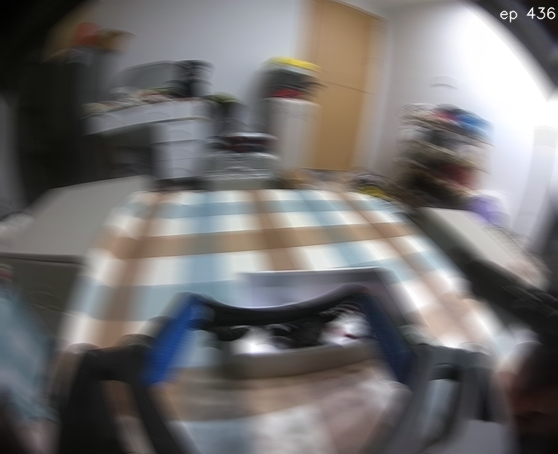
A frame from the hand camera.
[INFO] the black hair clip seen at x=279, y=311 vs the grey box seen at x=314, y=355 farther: The grey box.
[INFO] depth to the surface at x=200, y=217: 43.0 centimetres.
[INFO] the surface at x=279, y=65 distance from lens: 128.7 centimetres.
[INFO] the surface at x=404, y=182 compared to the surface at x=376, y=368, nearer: The surface at x=376, y=368.
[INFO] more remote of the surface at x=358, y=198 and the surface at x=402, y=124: The surface at x=402, y=124.
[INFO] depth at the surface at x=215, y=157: 129.9 centimetres.
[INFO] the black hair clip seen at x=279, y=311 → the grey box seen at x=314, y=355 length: 8.3 centimetres.
